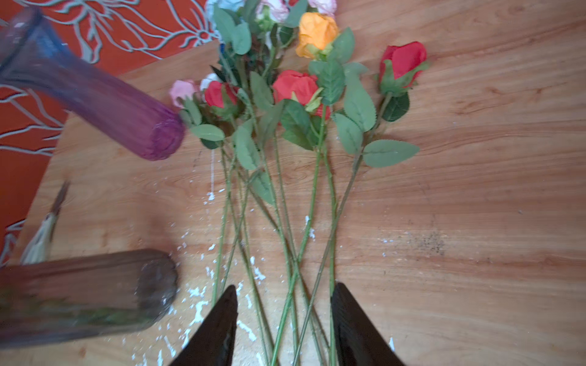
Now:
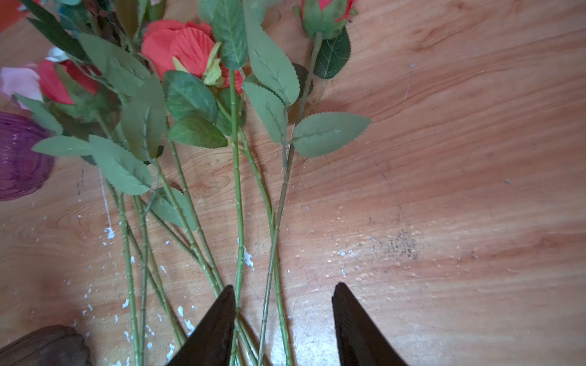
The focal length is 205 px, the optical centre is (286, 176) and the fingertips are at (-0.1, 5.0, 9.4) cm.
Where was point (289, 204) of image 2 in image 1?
[349, 199]
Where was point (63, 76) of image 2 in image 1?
[222, 91]
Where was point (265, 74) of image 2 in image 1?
[352, 110]
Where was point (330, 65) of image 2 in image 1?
[393, 113]
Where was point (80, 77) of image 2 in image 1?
[230, 93]
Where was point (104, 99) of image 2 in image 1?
[237, 109]
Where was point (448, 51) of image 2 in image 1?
[482, 117]
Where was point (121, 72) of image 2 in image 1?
[260, 95]
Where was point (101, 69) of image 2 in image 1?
[253, 91]
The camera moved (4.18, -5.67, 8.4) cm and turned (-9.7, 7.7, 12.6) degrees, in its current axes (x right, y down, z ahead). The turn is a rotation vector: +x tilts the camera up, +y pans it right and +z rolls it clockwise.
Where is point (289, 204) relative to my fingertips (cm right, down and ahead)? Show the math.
In image 1: (349, 199)
Lens distortion: small
Corrected for the turn = (349, 199) rotated by (9.7, -7.7, -12.6) degrees = (320, 153)
Parallax in y = 153 - 204 = -51 px
Pixels from centre = 153 - 176 = -23 px
Depth = (focal length × move down - pixels from centre × move ahead) / parallax = (205 × (-5.67) - (-23) × 8.4) / (-51) = (-1162.35 - (-193.2)) / (-51) = -969.15 / (-51) = 19.0 cm
Right of the camera ≈ 0.3 cm
Down from the camera ≈ 2.4 cm
Offset = (right, down, depth) - fingertips = (0.3, 2.4, 19.0) - (-0.1, 5.0, 9.4) = (0.4, -2.6, 9.6) cm
Between the fingers? no
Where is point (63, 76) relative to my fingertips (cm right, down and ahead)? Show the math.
In image 1: (222, 91)
Lens distortion: small
Corrected for the turn = (222, 91) rotated by (9.7, -7.7, -12.6) degrees = (159, 62)
Parallax in x = 159 - 63 = 96 px
Pixels from centre = 159 - 286 = -127 px
Depth = (focal length × move right - pixels from centre × move ahead) / parallax = (205 × 4.18 - (-127) × 8.4) / 96 = (856.9 - (-1066.8)) / 96 = 1923.7 / 96 = 20.0 cm
Right of the camera ≈ -21.8 cm
Down from the camera ≈ -9.2 cm
Offset = (right, down, depth) - fingertips = (-21.8, -9.2, 20.0) - (-0.1, 5.0, 9.4) = (-21.7, -14.2, 10.6) cm
Between the fingers? no
